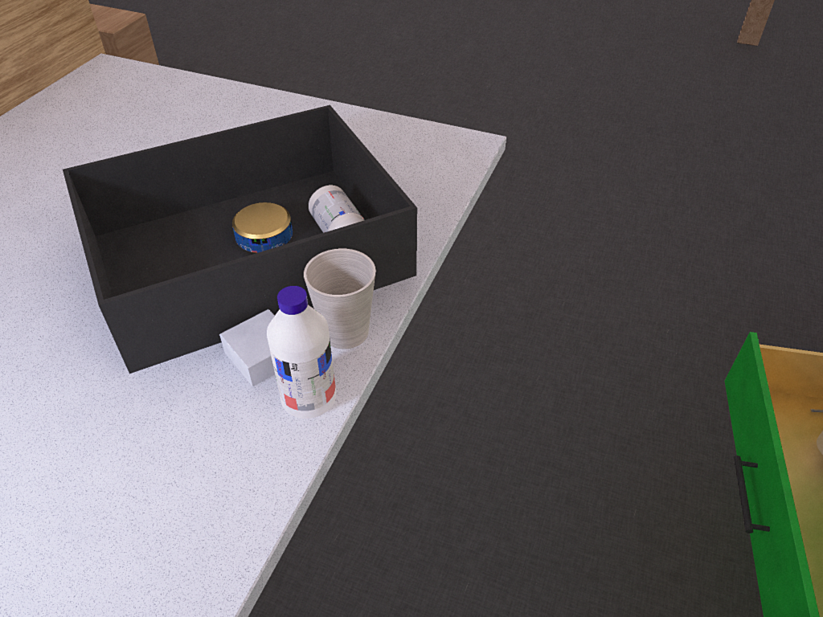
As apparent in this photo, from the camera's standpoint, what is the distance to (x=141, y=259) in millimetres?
998

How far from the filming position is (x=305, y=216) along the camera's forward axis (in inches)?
42.14

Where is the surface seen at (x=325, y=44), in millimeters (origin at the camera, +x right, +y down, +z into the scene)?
(-387, -1193, 3105)

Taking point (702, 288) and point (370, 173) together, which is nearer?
point (370, 173)

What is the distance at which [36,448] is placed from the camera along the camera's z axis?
2.539 ft

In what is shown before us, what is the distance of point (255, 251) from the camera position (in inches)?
39.38

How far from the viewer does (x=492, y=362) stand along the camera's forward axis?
178.1cm

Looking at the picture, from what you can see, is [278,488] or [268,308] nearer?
[278,488]

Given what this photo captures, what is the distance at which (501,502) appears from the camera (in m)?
1.50

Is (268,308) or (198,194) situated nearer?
(268,308)

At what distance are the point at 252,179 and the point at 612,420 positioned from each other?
3.410 ft

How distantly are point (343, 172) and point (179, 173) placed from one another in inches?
9.91

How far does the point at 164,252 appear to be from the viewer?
1.01 m

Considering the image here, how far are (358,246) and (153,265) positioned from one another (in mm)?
320

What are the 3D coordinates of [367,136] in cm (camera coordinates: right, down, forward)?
(-7.9, -31.0, 124.1)

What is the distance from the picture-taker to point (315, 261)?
0.85 metres

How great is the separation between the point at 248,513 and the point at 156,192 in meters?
0.55
